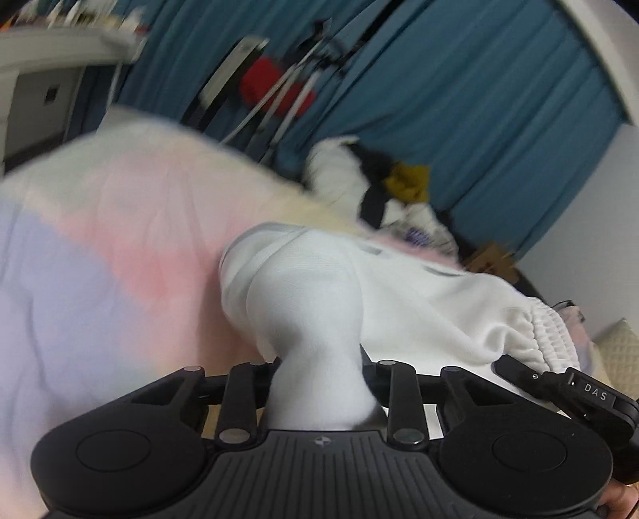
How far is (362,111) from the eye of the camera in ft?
4.777

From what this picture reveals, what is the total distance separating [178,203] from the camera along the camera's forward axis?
397 mm

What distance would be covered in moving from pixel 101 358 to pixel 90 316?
0.045m

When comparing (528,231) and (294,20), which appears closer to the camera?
(294,20)

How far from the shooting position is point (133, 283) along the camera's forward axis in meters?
0.270

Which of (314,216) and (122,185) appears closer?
(122,185)

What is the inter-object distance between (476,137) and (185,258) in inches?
71.45

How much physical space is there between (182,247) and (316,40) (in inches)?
48.90

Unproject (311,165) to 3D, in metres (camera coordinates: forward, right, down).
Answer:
(1.204, -0.053, -0.463)

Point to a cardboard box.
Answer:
(490, 259)

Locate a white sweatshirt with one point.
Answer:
(358,287)

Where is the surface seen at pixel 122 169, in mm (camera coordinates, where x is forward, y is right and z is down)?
(375, -317, -167)

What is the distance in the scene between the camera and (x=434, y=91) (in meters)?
1.375

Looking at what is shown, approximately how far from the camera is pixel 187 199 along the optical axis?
0.413 metres

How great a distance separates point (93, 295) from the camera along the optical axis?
0.230 metres

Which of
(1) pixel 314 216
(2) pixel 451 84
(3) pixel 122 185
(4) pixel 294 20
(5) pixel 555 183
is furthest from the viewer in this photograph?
(5) pixel 555 183

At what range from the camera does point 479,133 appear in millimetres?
1506

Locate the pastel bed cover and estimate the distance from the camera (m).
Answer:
(100, 247), 0.269 m

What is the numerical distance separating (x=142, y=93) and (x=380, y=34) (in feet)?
4.532

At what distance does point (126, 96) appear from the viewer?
1.270 metres
